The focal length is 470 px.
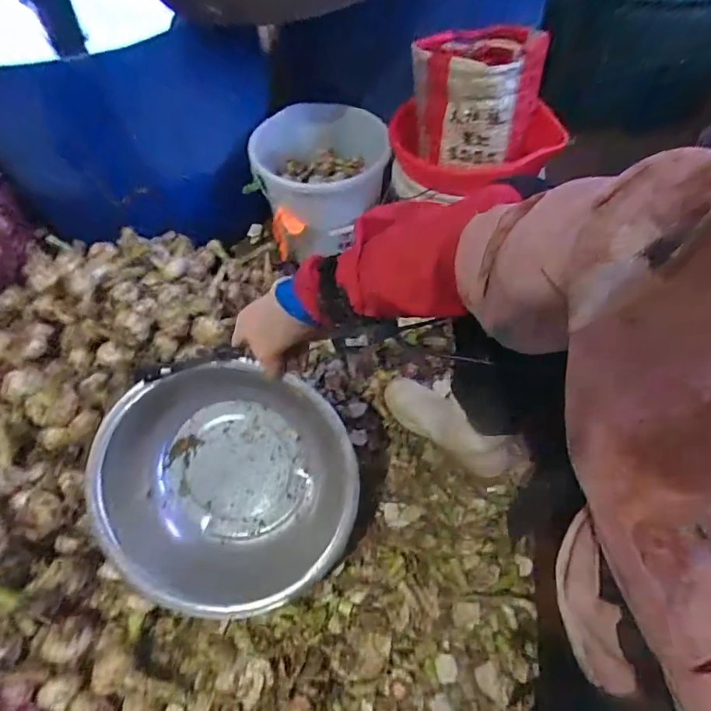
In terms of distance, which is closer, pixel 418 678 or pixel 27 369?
pixel 418 678

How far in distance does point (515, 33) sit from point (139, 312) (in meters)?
0.780

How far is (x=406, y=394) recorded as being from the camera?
80.8 cm

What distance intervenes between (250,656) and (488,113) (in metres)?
0.845

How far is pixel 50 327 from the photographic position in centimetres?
79.6

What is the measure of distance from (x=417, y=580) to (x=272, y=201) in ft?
2.263

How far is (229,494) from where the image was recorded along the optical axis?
0.661 metres

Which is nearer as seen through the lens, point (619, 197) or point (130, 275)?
point (619, 197)

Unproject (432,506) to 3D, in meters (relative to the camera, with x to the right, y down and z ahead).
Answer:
(0.116, 0.227, 0.706)

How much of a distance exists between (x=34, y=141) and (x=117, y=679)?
88.9cm

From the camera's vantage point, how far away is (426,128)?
2.603 feet

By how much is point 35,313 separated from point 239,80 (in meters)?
0.652

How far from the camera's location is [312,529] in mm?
655

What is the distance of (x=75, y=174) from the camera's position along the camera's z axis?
932mm

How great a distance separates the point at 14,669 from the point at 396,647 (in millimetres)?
458

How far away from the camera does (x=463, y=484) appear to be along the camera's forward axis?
747 millimetres

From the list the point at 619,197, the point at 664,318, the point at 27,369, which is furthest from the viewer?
the point at 27,369

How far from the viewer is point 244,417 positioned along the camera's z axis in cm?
64.8

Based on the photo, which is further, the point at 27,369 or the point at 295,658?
the point at 27,369

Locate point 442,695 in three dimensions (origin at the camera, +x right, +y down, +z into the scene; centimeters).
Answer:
(10.8, 42.2, 58.5)

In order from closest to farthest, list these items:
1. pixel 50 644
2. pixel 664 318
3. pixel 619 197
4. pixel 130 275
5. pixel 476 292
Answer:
pixel 664 318
pixel 619 197
pixel 476 292
pixel 50 644
pixel 130 275

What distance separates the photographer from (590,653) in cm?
37.3

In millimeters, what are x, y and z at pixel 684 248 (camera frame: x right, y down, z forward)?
(150, -49, 214)
